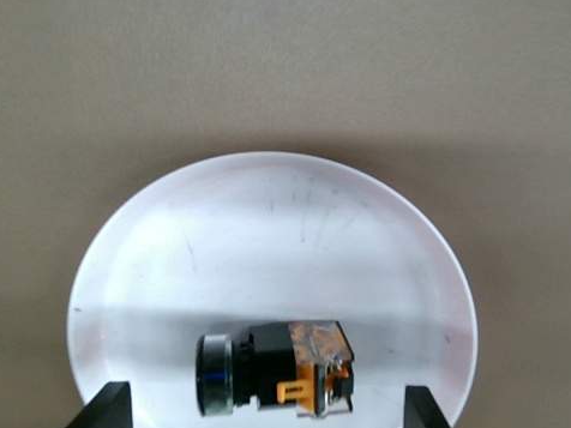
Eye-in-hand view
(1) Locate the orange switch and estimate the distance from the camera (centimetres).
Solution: (275, 372), 19 cm
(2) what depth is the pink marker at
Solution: not visible
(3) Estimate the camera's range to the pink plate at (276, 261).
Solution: about 22 cm
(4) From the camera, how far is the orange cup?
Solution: can't see any orange cup
